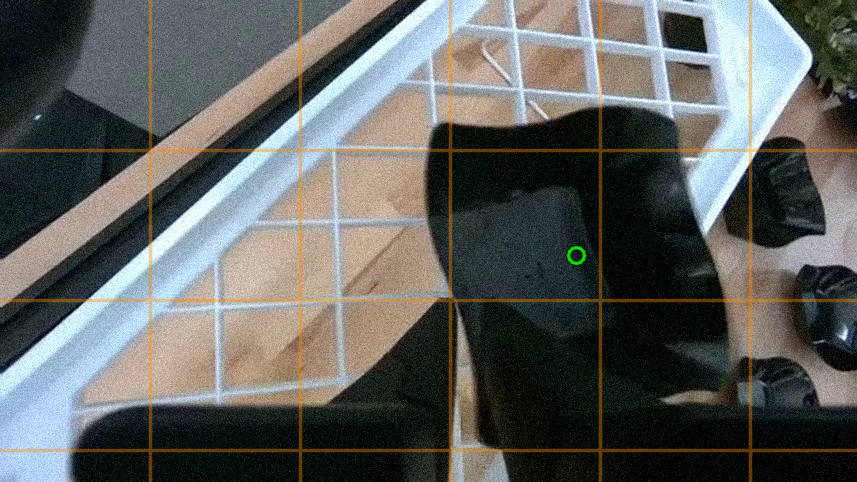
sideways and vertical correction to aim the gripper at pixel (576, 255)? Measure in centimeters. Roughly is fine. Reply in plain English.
Along its own axes, the gripper should go toward pixel (576, 255) by 3cm right and 1cm up.
